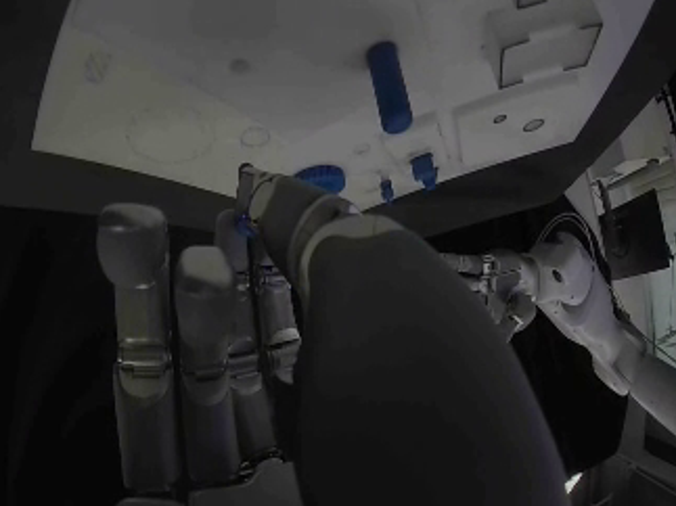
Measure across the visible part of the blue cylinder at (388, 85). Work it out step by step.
Real size ≈ 4.1 cm
Opposite edges: (379, 42), (399, 132)
Size in pixels = sqrt((399 - 379)^2 + (132 - 42)^2) = 92 px
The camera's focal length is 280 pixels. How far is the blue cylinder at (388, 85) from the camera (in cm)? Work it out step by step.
Distance from the camera = focal length * real size / size in pixels = 280 * 4.1 / 92 = 12.5 cm
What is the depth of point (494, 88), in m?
0.178
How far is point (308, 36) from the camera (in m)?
0.112
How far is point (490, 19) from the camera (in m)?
0.115
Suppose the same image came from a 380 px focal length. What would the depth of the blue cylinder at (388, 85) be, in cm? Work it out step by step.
Distance from the camera = focal length * real size / size in pixels = 380 * 4.1 / 92 = 16.9 cm
